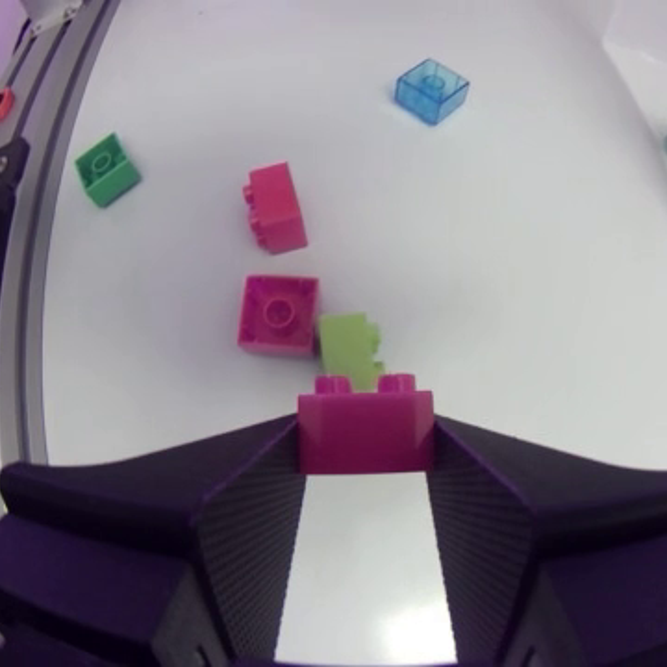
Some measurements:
Operator: wondering how long the magenta brick located at (365, 432) is
Robot: 3.0cm
Operator: Along the viewing direction, how far away is the magenta brick located at (365, 432)?
Robot: 9.2cm
